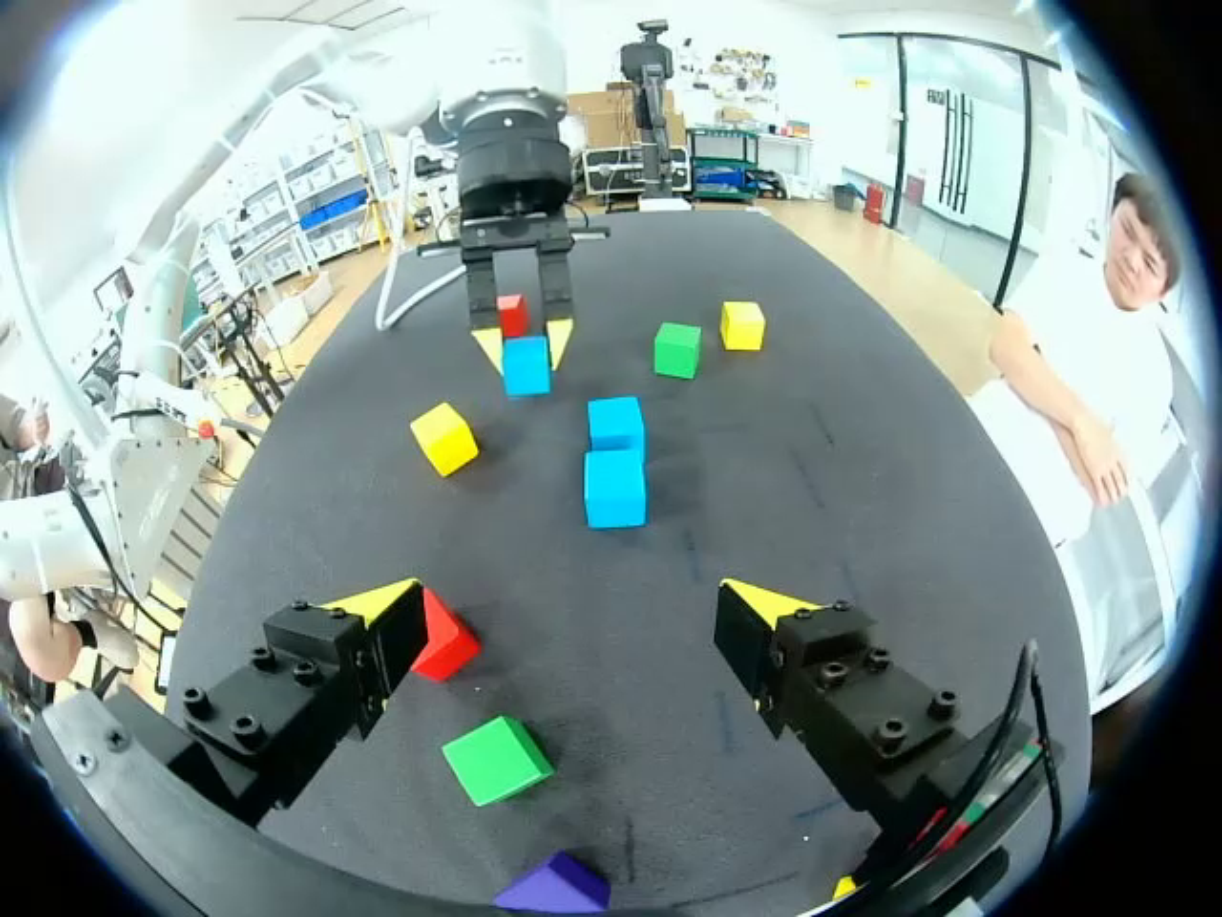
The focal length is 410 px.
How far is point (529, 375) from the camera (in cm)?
27.1
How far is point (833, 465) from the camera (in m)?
0.223
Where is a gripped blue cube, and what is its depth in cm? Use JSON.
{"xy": [524, 362], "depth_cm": 26.5}
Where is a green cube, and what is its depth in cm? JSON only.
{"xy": [676, 344], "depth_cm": 28.0}
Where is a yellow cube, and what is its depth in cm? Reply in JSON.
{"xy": [443, 434], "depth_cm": 23.9}
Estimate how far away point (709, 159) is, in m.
3.113
